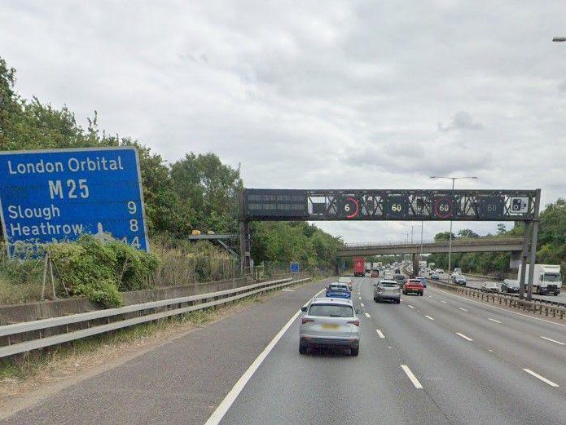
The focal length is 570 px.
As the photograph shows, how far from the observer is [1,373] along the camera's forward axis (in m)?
8.70

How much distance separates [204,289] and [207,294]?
73cm

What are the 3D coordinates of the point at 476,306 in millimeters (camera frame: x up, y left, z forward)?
(-6616, -13674, 40373)

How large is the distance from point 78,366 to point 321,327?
562 centimetres

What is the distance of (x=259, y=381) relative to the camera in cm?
996

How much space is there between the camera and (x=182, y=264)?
21.6 m

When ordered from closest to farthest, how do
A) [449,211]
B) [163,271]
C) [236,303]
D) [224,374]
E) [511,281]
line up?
1. [224,374]
2. [163,271]
3. [236,303]
4. [449,211]
5. [511,281]

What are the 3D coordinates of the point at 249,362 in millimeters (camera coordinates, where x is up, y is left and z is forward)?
(-3193, 713, 12022)

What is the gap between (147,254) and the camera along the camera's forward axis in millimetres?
16333

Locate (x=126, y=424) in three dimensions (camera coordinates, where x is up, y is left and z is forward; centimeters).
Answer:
(-252, 186, 667)

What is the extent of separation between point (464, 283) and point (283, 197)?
46.8m

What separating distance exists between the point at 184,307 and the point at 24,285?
907 cm

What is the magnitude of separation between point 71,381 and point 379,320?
58.1 feet

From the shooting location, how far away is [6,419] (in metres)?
6.62

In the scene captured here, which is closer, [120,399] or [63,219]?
[120,399]

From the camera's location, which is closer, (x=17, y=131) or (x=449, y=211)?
(x=17, y=131)

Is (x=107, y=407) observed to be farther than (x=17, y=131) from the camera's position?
No

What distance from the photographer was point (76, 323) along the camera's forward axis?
11.7m

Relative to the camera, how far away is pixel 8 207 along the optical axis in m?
15.7

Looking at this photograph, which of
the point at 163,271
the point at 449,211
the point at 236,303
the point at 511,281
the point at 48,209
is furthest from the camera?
the point at 511,281

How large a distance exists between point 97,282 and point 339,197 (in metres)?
31.1

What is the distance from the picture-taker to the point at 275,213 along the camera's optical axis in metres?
42.8

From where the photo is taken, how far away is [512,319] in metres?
29.9
